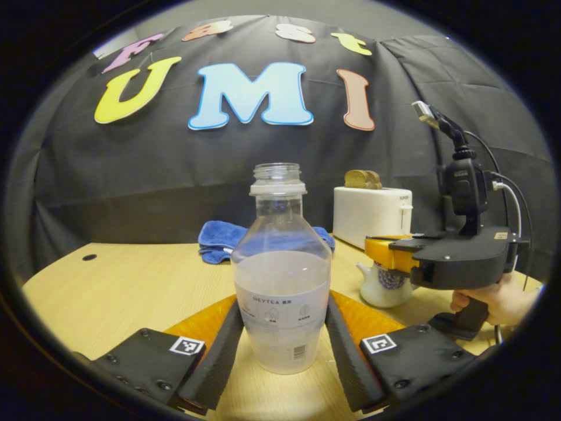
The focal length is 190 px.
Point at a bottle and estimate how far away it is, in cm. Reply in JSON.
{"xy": [281, 280], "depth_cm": 9.2}
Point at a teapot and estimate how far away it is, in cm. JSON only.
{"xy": [385, 286], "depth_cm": 20.5}
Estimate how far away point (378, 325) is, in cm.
7.8
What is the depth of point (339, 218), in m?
0.50
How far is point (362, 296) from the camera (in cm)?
24.1
